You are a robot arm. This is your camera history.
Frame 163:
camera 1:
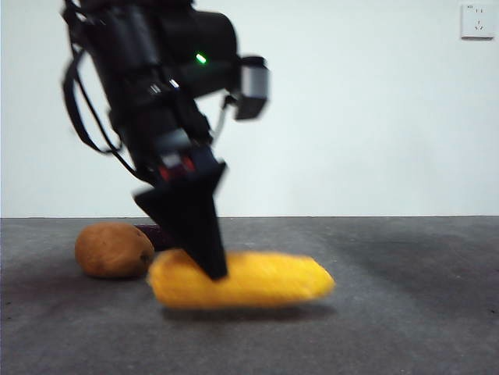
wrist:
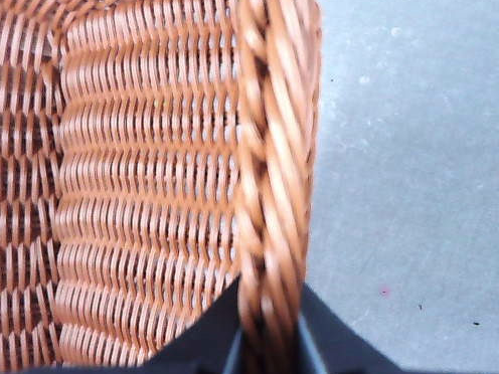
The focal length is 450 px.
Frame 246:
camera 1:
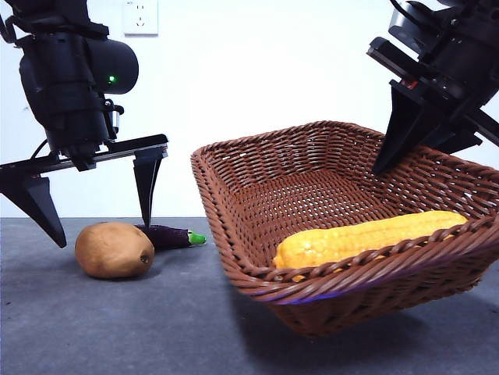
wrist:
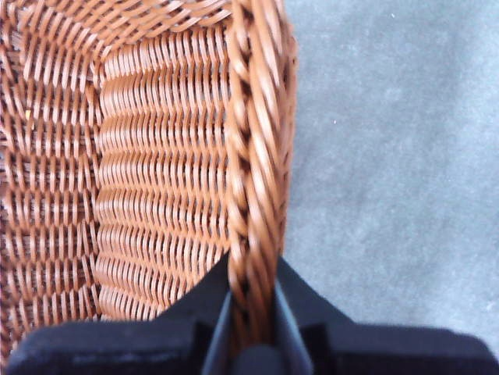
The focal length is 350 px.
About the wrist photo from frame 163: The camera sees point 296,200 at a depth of 3.5 inches.
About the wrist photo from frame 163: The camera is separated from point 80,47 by 8.3 inches.
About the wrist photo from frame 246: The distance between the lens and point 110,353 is 2.1 inches.
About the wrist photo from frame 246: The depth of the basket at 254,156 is 3.6 inches.
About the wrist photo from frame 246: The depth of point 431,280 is 8.1 inches.
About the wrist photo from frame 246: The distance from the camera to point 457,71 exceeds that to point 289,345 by 5.9 inches.
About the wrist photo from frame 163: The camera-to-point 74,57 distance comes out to 8.5 inches.
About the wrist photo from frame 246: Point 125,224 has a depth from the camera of 7.9 inches.
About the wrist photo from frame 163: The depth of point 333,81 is 22.4 inches.
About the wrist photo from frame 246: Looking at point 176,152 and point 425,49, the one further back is point 425,49.
